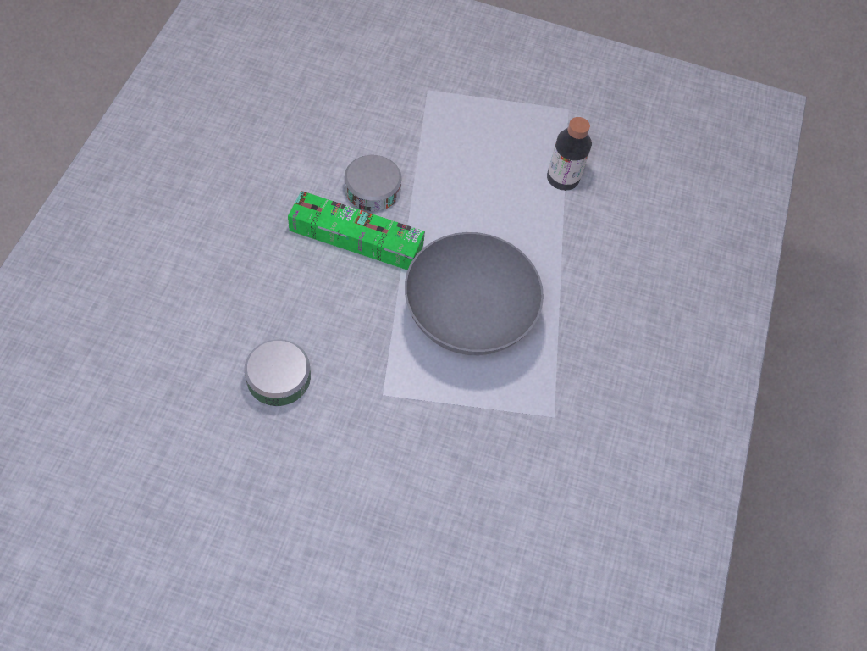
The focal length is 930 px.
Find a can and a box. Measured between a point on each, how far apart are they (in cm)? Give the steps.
Can: at (372, 182), depth ≈ 137.6 cm
Box: at (355, 230), depth ≈ 132.8 cm
Offset across the image ≈ 7.8 cm
Depth offset = 137.6 - 132.8 = 4.8 cm
Straight-line distance = √(offset across the image² + depth offset²) = √(7.8² + 4.8²) = 9.2 cm
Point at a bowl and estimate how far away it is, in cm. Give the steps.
Location: (473, 292)
Opposite edges: (405, 293), (543, 293)
Span in pixels = 543 - 405 = 138 px
Real span ≈ 18.8 cm
Distance = focal length · real span / span in pixels = 930 · 18.8 / 138 = 126.7 cm
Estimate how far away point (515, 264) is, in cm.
130.8
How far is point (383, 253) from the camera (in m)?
1.33
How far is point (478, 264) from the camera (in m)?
1.33
